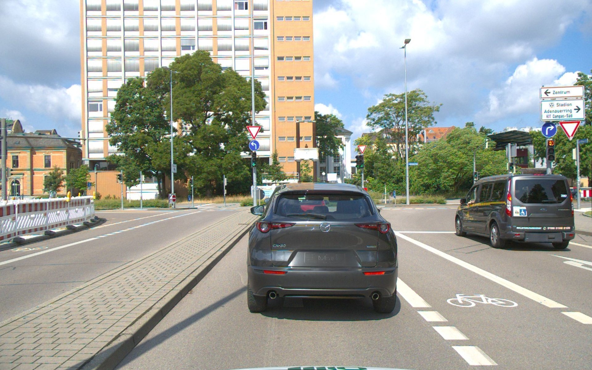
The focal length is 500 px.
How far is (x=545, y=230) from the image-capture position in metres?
12.0

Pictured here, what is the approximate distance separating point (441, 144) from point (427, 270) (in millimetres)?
51692

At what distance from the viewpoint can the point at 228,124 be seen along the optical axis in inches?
3142

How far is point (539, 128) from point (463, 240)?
28.7 feet

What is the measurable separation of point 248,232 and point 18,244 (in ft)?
21.7

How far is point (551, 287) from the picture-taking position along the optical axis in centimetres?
756

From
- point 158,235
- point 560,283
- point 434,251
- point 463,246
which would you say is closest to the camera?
point 560,283

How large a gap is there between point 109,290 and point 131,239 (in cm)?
858

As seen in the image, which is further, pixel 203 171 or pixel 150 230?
pixel 203 171

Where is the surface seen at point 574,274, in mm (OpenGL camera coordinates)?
(4780, -1546, -8692)

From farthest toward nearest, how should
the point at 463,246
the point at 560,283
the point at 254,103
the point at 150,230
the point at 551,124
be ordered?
the point at 254,103 > the point at 551,124 > the point at 150,230 > the point at 463,246 > the point at 560,283

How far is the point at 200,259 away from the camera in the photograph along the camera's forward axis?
942cm

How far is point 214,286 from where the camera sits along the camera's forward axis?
7.60m

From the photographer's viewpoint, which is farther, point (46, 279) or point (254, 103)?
point (254, 103)

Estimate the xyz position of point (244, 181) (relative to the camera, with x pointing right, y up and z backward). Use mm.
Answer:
(-8259, 109, -73389)

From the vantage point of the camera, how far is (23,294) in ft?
23.3

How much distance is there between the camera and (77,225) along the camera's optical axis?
803 inches

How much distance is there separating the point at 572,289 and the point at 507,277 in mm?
1042

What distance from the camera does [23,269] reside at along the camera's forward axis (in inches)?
381

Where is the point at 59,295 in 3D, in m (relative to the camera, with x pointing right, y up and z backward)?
(-3.35, -1.50, -6.90)

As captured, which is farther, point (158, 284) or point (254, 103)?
point (254, 103)

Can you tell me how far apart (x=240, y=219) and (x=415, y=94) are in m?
63.4

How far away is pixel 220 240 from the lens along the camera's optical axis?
12.6 metres
